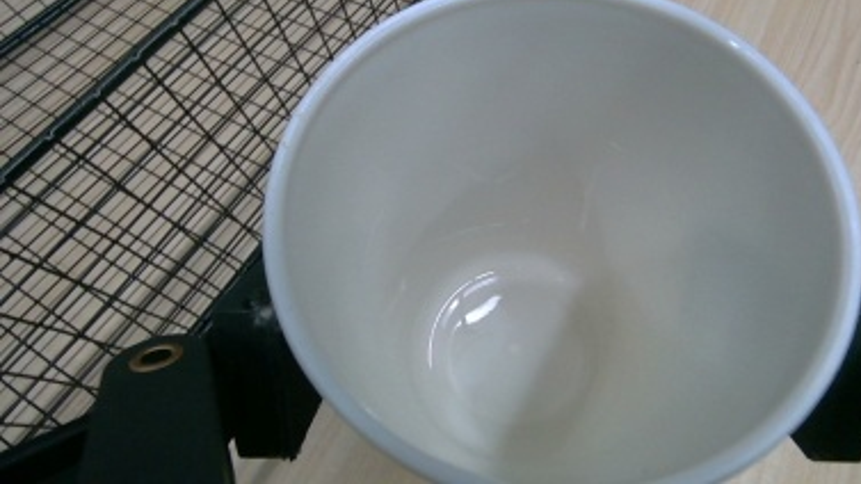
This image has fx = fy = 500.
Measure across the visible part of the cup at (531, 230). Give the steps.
Physical span ≈ 6.3 cm
Edges: (263, 230), (859, 230)
Span in pixels = 859 − 263 = 596 px
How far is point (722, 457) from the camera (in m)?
0.047
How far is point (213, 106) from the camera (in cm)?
24.2
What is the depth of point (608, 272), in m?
0.106
